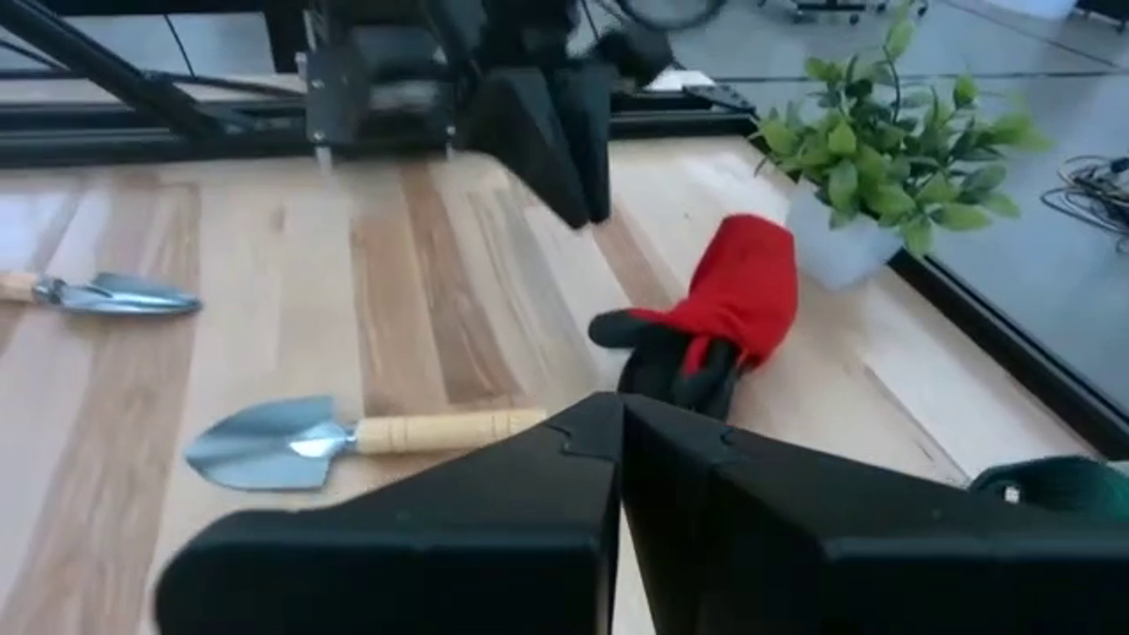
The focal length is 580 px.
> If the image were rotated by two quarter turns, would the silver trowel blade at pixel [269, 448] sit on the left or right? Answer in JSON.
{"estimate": "right"}
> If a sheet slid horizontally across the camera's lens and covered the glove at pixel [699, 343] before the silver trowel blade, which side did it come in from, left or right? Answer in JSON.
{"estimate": "right"}
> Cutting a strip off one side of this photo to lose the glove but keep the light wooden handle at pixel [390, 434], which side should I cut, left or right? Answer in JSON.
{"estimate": "right"}
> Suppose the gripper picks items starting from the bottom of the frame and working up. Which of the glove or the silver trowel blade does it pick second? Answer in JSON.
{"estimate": "the glove"}
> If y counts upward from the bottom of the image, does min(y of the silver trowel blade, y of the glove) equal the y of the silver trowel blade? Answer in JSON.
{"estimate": "yes"}
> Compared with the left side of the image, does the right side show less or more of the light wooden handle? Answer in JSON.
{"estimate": "less"}
